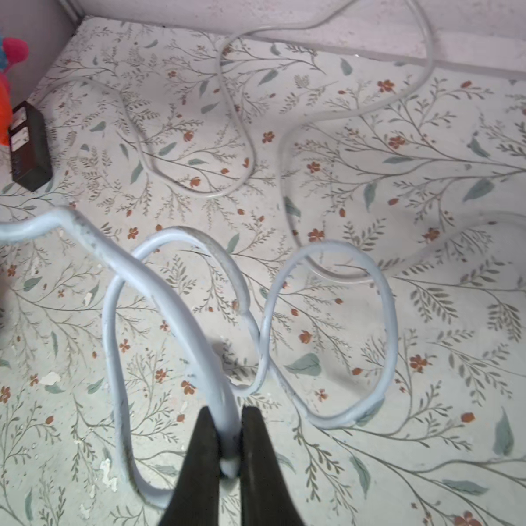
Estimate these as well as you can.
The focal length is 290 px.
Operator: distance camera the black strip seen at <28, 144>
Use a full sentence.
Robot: The z-distance from the camera to the black strip seen at <28, 144> is 47.7 centimeters.
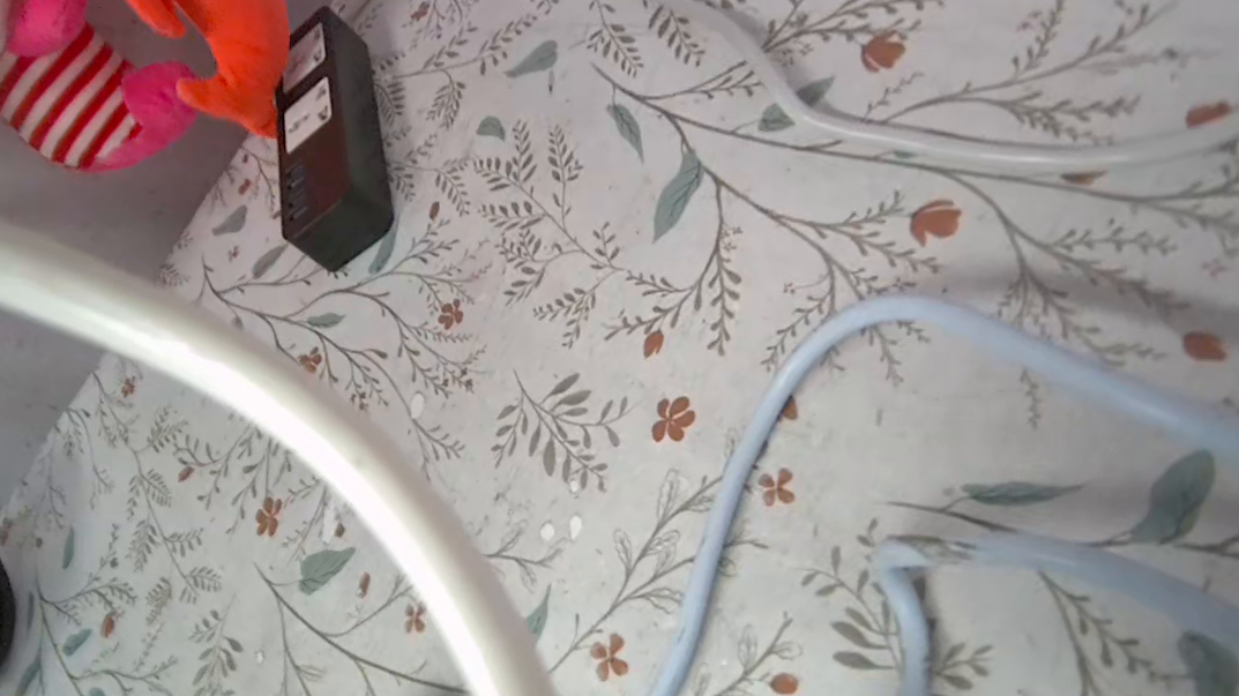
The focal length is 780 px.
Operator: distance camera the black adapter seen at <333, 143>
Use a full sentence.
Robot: The z-distance from the camera to the black adapter seen at <333, 143> is 40.6 centimeters.
